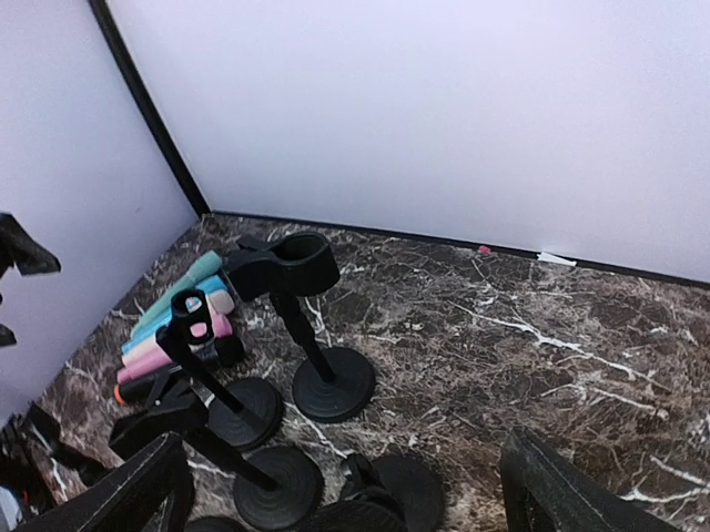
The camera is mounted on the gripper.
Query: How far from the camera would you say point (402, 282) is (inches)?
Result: 22.9 in.
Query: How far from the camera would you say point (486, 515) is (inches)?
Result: 12.2 in.
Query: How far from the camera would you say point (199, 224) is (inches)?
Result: 35.6 in.
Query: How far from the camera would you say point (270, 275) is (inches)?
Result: 12.7 in.
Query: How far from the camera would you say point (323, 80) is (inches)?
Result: 21.3 in.
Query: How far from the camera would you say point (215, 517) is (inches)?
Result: 14.4 in.
